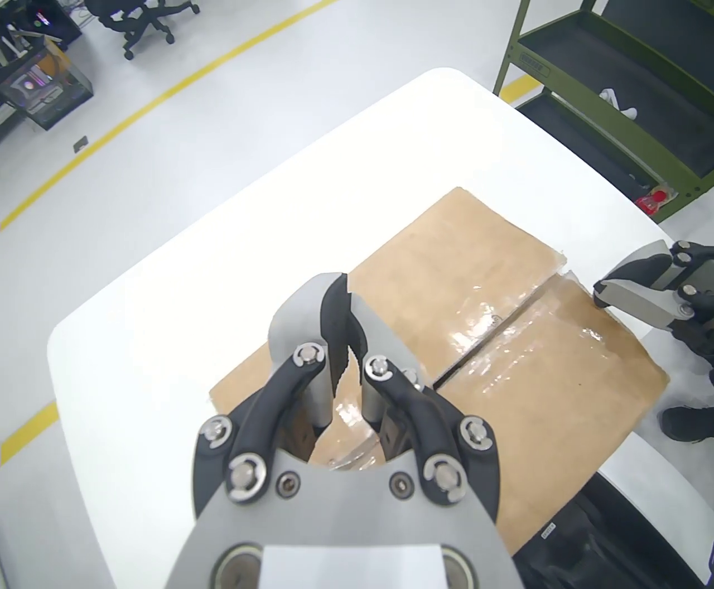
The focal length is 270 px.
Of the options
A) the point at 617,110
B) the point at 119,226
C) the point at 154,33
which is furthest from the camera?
the point at 154,33

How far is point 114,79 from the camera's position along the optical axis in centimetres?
183.5

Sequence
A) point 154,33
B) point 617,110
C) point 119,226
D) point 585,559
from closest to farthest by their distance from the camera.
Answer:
point 585,559 < point 617,110 < point 119,226 < point 154,33

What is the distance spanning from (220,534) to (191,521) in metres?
0.452

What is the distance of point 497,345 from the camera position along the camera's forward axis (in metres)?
0.212

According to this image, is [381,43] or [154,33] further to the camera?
[154,33]

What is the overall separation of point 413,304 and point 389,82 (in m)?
1.664

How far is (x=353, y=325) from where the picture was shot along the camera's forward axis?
0.118m

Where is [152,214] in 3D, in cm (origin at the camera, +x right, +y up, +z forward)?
(-101.2, 43.1, 134.5)

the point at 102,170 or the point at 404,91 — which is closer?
the point at 404,91

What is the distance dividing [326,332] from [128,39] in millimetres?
3216

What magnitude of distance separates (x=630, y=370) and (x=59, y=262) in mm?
2142

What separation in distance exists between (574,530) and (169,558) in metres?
0.799

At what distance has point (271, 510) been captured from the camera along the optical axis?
0.180ft

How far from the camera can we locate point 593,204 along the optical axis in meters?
0.402

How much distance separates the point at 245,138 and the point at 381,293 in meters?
1.570

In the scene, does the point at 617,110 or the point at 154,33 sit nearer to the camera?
the point at 617,110

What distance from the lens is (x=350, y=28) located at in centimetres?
159.8

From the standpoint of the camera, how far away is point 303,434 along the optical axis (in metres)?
0.087

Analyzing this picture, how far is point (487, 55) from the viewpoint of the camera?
53.81 inches

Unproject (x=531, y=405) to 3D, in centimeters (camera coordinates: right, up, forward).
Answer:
(14.0, -8.2, 19.5)

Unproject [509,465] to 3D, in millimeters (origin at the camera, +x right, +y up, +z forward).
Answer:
(117, -121, 184)

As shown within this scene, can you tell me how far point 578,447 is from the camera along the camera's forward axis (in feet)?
0.590
